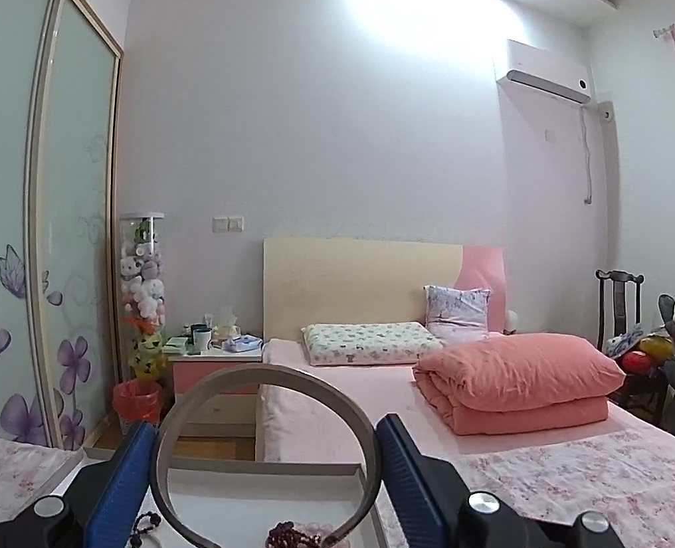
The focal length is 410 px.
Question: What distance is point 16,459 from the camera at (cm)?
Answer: Point 16,459 sits about 36 cm away.

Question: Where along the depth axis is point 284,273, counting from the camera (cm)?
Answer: About 225 cm.

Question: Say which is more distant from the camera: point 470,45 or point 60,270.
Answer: Point 470,45 is the farther one.

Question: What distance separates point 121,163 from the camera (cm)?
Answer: Maybe 212 cm.

